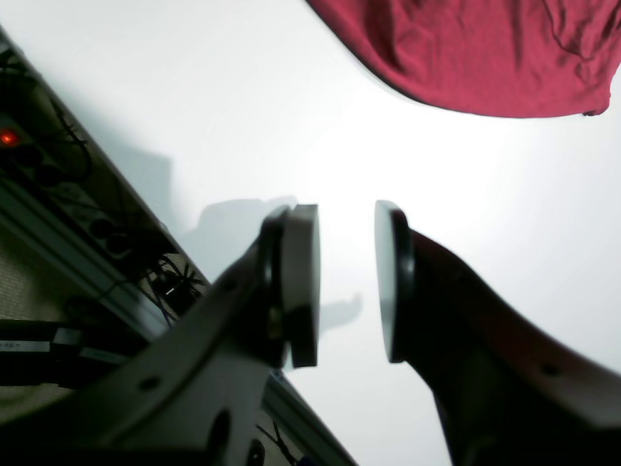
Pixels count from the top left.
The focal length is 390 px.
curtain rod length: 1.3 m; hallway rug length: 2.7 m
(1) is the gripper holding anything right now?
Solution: no, there's nothing between its fingers.
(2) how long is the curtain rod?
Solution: 1.3 m
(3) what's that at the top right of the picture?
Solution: it's a piece of dark red fabric, maybe a shirt.
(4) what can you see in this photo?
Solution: red cloth, white table, gripper fingers, power strip, cables, black case
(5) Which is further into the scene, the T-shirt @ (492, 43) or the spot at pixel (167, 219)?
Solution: The T-shirt @ (492, 43)
